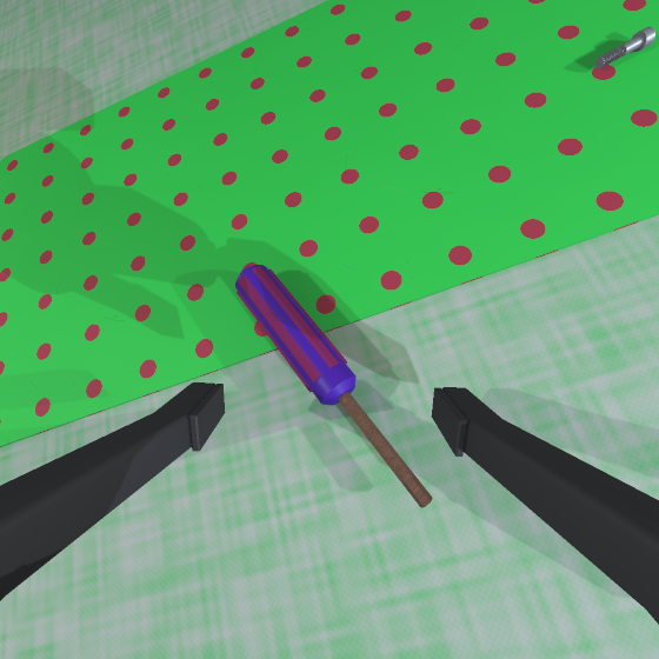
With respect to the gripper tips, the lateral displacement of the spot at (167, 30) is 0.125 m left.
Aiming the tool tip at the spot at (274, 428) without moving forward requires 0.024 m left and 0.024 m down.
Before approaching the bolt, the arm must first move 0.141 m right and 0.145 m up.
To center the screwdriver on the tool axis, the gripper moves 0.005 m left and 0.010 m up.
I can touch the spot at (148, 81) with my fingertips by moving 0.132 m left, 0.172 m up and 0.164 m forward.
